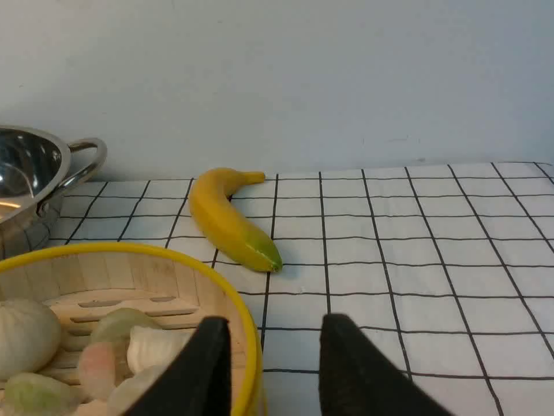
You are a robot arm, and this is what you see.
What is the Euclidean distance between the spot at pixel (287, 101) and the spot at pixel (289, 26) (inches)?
2.4 inches
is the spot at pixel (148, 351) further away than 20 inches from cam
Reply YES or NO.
NO
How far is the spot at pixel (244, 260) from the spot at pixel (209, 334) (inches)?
9.9 inches
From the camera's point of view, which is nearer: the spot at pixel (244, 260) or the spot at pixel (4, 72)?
the spot at pixel (244, 260)
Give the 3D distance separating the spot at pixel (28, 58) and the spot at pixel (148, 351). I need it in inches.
11.1 inches
